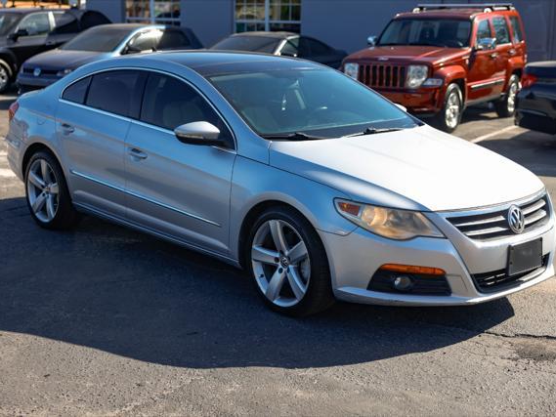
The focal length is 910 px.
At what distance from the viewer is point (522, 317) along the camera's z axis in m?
5.66

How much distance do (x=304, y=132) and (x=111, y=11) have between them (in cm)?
1997

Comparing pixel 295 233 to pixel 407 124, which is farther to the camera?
pixel 407 124

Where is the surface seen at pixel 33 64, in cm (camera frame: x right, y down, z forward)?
(-422, -248, 1568)

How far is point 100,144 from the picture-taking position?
272 inches

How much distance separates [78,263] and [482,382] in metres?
3.33

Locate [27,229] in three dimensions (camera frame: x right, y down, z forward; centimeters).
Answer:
(-213, 18, 771)

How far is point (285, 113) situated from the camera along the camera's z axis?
20.4 ft

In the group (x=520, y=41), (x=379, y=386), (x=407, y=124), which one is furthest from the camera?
(x=520, y=41)

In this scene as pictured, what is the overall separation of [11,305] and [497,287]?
3056 millimetres

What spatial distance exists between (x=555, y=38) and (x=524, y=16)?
748 millimetres

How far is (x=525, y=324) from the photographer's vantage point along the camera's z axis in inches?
218

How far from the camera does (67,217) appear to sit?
7532 mm

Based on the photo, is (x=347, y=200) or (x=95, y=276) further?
(x=95, y=276)

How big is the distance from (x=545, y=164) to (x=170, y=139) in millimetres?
6284

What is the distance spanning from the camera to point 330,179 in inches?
212

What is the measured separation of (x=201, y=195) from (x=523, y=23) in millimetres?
13410

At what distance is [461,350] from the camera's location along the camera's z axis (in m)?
5.13

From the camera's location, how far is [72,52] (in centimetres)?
1628

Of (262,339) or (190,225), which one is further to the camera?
(190,225)

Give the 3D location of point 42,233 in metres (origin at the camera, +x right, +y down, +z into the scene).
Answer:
(-1.97, 0.21, 7.60)

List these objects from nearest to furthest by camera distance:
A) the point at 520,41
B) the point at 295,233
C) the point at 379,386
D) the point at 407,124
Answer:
the point at 379,386
the point at 295,233
the point at 407,124
the point at 520,41

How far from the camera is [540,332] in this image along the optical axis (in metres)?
5.41
